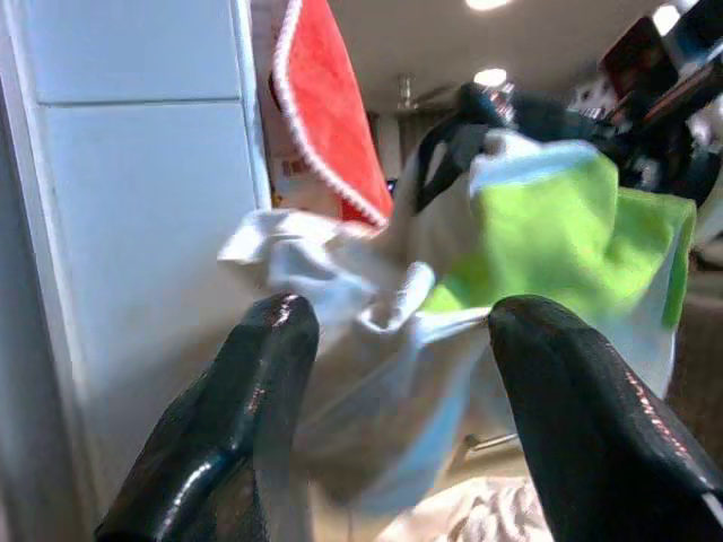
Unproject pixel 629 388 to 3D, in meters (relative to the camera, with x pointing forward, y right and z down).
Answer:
(0.064, 0.037, 0.016)

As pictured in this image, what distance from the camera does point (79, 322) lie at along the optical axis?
0.302 m

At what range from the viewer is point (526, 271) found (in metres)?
0.134

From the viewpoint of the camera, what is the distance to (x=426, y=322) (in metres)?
0.110

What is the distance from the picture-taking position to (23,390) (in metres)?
0.293

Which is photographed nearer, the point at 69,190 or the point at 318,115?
the point at 69,190

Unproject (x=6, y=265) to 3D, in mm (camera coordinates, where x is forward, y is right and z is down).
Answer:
(282, -222, -4)

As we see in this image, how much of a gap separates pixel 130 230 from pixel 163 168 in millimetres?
47

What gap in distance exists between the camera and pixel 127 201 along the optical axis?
12.03 inches

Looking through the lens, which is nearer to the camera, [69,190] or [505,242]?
[505,242]

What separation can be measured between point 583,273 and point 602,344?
0.225 feet

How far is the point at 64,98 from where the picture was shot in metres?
0.293

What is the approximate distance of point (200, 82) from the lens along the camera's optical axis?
316mm

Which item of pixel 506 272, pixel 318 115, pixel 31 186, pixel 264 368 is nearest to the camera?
pixel 264 368

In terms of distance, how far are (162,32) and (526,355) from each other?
0.326 m

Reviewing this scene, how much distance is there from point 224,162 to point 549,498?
303 mm

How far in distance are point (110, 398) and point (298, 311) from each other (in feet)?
0.948

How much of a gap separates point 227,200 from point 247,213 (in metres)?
0.017

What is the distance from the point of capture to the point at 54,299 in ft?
0.961

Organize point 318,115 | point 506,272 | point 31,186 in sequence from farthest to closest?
1. point 318,115
2. point 31,186
3. point 506,272

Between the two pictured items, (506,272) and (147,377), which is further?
(147,377)

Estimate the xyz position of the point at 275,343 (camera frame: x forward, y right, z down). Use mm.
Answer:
(76, -15, 12)

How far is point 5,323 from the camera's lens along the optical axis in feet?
0.932
